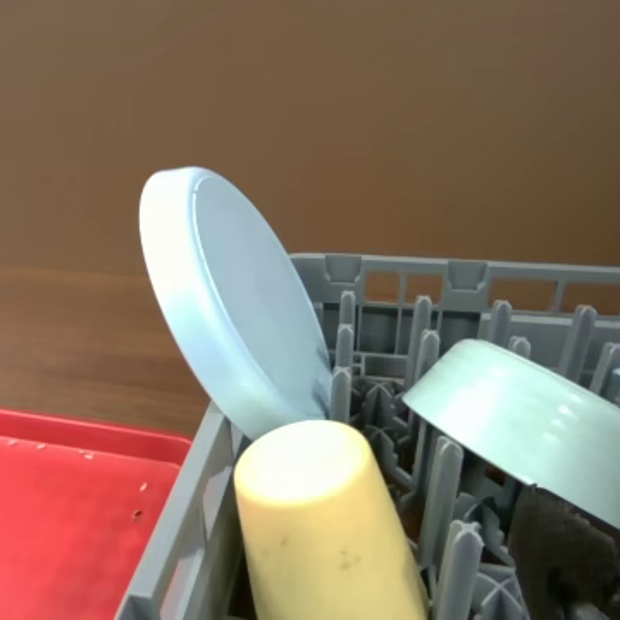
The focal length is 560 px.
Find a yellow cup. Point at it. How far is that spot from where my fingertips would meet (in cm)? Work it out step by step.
Where the fingertips would meet: pixel (245, 513), depth ≈ 9.5 cm
Yellow cup: pixel (333, 569), depth ≈ 20.6 cm
Ahead = object depth − fingertip depth = 20.6 − 9.5 = 11.1 cm
Right of the fingertips ≈ 3.2 cm
Down from the fingertips ≈ 6.2 cm
Straight-line distance = √(ahead² + right² + down²) = √(11.1² + 3.2² + 6.2²) = 13.1 cm
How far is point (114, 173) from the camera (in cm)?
65.1
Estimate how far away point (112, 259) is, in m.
0.70
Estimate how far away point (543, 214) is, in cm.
55.7
